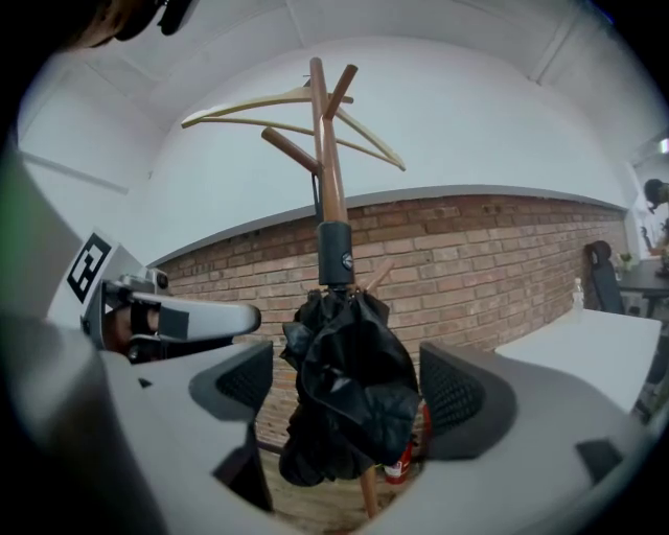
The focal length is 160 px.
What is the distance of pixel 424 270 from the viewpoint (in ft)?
1.88

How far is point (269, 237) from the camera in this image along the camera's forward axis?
27.59 inches

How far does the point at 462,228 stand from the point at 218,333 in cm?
78.7

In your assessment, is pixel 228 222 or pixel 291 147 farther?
pixel 228 222

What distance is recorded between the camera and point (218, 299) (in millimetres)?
746

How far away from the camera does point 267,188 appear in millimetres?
555

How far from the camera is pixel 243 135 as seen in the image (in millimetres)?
607

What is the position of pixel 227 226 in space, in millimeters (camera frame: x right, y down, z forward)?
(-473, -171, 582)

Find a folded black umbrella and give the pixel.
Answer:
(349, 387)

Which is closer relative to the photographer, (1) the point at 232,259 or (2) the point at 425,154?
(2) the point at 425,154

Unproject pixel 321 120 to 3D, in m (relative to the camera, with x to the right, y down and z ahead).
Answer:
(-0.026, -0.225, 0.192)

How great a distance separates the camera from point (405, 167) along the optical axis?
1.054ft

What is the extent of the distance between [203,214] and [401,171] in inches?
35.34

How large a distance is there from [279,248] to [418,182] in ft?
2.02

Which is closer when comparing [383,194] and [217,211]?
[383,194]

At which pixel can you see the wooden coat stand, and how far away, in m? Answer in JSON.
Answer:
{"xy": [325, 145], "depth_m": 0.187}

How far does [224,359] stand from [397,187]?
569 mm

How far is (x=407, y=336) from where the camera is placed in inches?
22.47

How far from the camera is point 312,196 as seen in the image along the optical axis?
52.0cm
